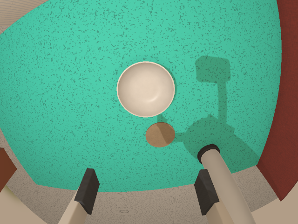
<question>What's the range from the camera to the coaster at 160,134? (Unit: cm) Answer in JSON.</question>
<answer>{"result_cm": 44.4}</answer>
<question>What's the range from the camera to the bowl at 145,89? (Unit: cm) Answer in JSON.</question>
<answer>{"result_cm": 38.1}</answer>
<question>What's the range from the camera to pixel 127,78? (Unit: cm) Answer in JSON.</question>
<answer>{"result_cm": 35.7}</answer>
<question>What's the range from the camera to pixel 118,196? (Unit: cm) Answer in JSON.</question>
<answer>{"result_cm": 189.6}</answer>
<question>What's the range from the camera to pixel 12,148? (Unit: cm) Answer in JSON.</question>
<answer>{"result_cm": 48.1}</answer>
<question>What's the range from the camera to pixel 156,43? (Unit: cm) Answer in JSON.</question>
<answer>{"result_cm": 33.4}</answer>
